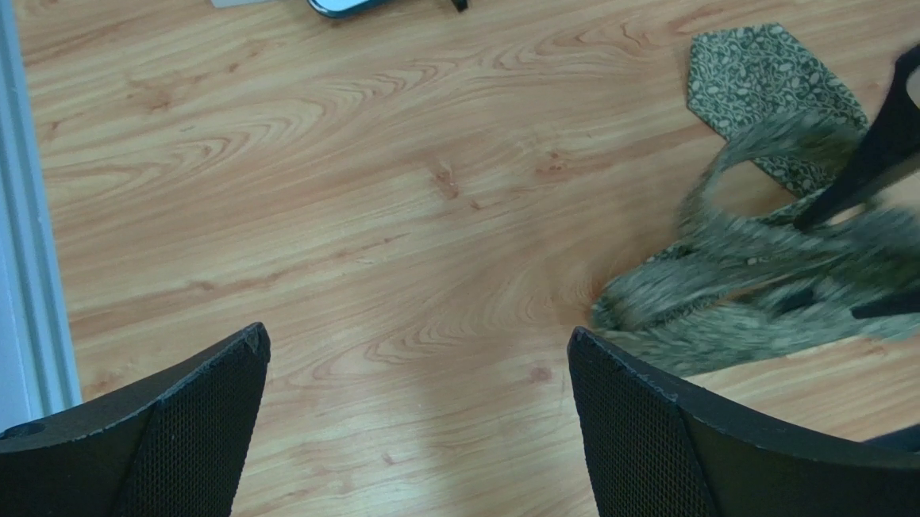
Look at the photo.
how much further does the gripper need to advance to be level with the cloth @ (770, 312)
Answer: 93 mm
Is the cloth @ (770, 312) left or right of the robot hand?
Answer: right
